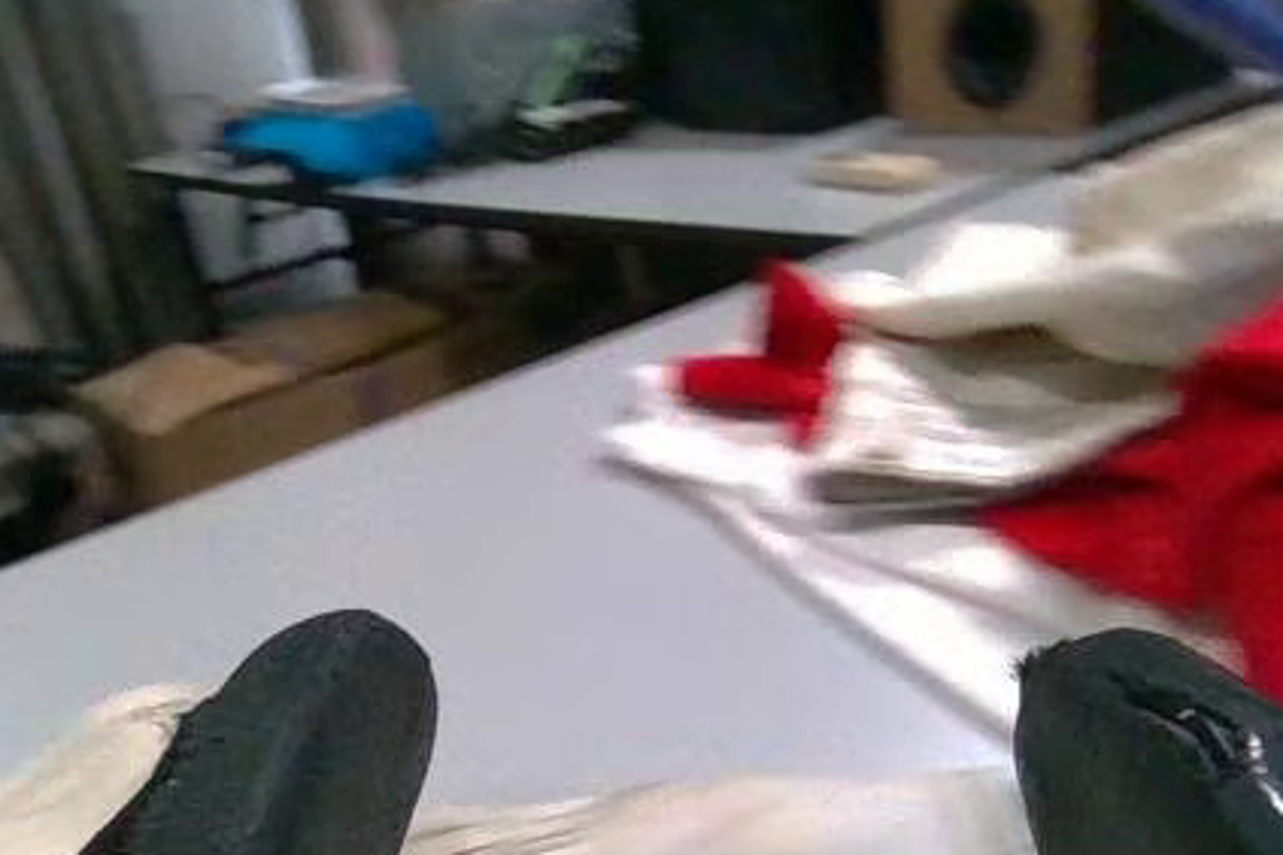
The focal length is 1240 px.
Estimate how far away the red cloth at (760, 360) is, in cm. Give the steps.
Real size ≈ 7.0 cm
Edge pixels: (742, 411), (794, 268)
Size in the image = √((794 − 742)² + (411 − 268)²) = 152 px
Distance from the camera = focal length × real size / size in the image = 1240 × 7.0 / 152 = 57.1 cm
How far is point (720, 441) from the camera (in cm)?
56.0
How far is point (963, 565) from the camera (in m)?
0.43
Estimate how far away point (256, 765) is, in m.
0.07
